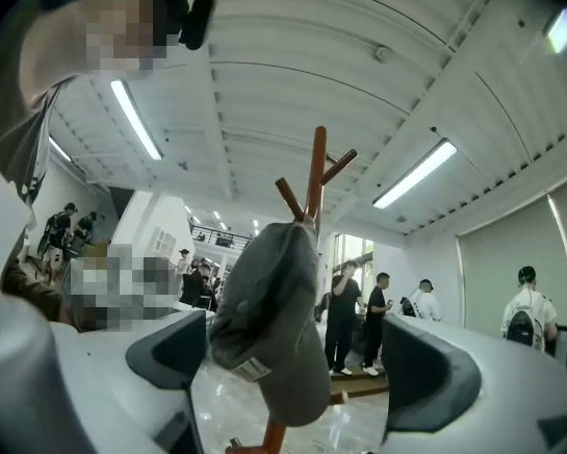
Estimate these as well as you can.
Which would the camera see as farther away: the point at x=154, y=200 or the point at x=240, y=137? point at x=154, y=200
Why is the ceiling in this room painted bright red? The ceiling is not red; it is white.
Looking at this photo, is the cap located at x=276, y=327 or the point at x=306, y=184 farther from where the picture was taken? point at x=306, y=184
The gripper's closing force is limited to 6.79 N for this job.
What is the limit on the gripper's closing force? The closing force is limited to 6.79 N.
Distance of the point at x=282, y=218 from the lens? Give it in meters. 2.86
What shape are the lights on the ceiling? The ceiling lights are long, straight strips.
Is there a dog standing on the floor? No, there isn't.
